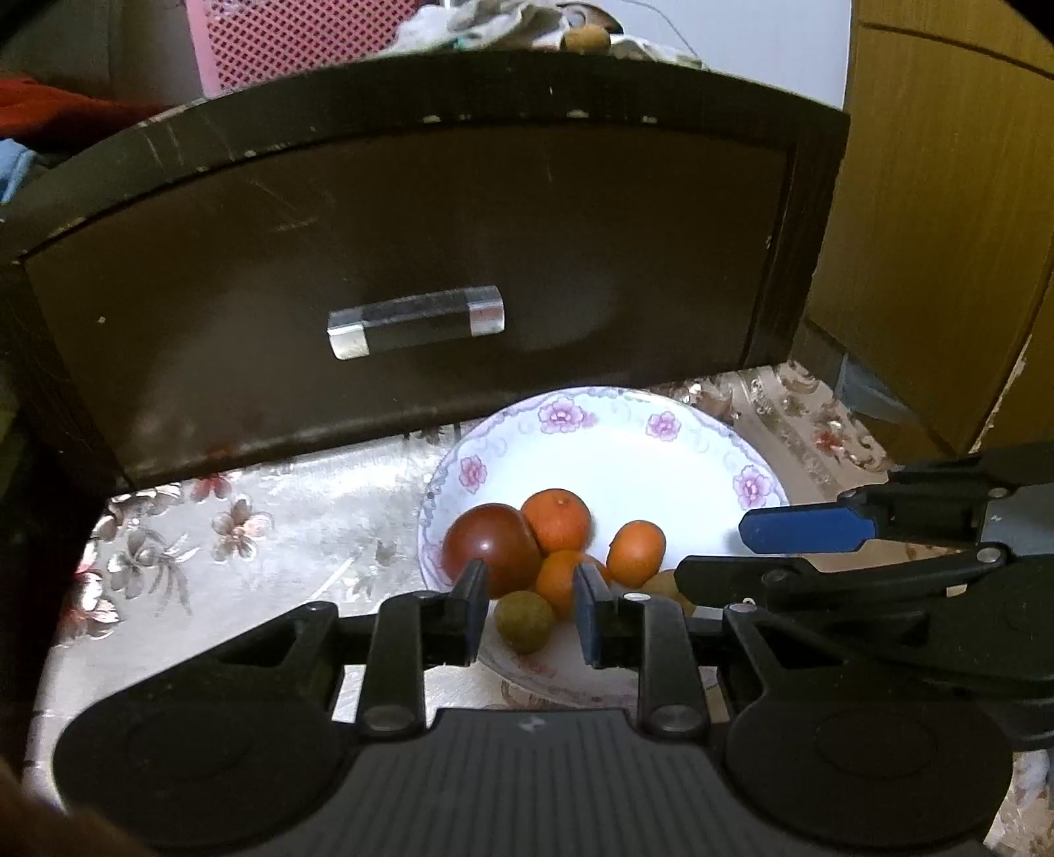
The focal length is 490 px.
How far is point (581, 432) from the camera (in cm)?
28.0
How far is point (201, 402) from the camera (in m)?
0.239
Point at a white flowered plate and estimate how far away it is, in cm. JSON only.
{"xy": [634, 453], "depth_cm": 27.5}
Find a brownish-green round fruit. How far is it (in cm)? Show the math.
Position in the image: (525, 620)
Edge pixels: (503, 596), (545, 643)
Apparent size = √((545 − 503)² + (643 − 596)²) = 63 px
Physical size ≈ 2.6 cm
Distance from the camera = focal length × physical size ÷ apparent size = 490 × 2.6 ÷ 63 = 20.2 cm
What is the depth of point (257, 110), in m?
0.147
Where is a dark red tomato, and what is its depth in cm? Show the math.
Position in the image: (492, 534)
Edge pixels: (442, 566), (534, 538)
Apparent size = √((534 − 442)² + (566 − 538)²) = 96 px
Physical size ≈ 4.0 cm
Distance from the camera = focal length × physical size ÷ apparent size = 490 × 4.0 ÷ 96 = 20.4 cm
